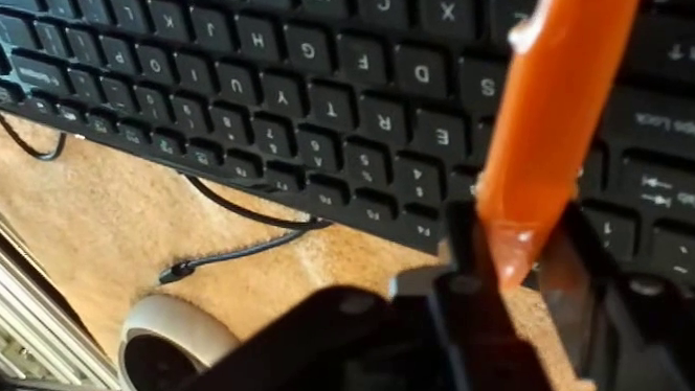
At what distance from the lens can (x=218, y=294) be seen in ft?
1.451

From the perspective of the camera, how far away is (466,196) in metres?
0.219

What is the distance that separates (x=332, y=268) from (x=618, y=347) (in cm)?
23.9

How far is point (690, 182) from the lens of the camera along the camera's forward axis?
173 millimetres

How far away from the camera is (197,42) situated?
0.252 metres

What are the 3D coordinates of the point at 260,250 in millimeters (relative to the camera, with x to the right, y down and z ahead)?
(-43, 27, 379)

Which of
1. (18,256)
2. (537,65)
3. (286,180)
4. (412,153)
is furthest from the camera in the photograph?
(18,256)

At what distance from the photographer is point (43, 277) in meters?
0.645

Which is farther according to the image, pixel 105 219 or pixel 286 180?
pixel 105 219

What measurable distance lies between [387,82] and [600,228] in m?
0.068

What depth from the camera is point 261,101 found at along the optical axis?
9.83 inches

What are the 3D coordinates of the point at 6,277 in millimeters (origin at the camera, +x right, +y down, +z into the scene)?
(-275, 66, 631)

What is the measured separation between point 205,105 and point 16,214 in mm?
301

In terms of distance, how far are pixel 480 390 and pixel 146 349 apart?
0.441m

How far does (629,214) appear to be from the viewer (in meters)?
0.190

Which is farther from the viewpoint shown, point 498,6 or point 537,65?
point 498,6

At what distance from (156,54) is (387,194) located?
0.094 metres

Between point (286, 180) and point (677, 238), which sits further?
point (286, 180)

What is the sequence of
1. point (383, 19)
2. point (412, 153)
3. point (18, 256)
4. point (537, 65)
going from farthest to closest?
point (18, 256) > point (412, 153) > point (383, 19) > point (537, 65)

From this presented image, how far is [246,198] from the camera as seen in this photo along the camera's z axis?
14.07 inches

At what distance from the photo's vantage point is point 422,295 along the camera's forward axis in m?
0.134

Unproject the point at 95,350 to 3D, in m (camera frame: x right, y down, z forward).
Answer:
(-0.212, 0.131, 0.659)

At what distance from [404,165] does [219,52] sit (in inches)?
2.88
